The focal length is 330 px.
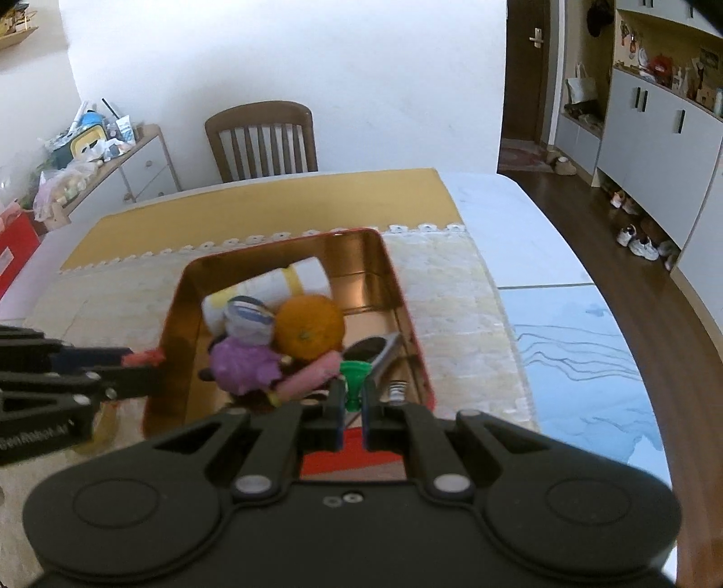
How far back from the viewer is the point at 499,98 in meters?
0.955

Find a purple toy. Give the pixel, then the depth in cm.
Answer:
[243, 366], 21.9 cm

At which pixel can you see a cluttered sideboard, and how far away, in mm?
(115, 165), 779 mm

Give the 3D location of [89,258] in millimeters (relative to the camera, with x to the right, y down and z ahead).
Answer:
(-458, -87, 445)

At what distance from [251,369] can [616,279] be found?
176.1cm

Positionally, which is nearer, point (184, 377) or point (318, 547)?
point (318, 547)

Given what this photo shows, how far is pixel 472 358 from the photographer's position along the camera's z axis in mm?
261

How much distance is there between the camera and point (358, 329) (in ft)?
0.964

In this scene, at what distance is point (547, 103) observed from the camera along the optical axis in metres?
2.103

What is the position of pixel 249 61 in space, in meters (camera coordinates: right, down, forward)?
(-0.347, -0.824, 0.859)

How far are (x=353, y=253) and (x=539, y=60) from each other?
296.8 centimetres

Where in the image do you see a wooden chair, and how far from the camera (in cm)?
(261,137), 103.9 cm

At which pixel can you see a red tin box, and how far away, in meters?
[180, 289], 0.263 meters

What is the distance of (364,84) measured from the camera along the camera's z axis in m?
0.948

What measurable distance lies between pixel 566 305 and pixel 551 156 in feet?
8.532

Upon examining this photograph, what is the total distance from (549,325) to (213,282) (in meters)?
0.320

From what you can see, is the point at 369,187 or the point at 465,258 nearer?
the point at 465,258

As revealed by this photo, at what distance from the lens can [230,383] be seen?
8.65 inches

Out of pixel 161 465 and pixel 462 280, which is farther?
pixel 462 280

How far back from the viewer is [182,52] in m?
0.792

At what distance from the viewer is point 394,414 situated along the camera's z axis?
0.098 m
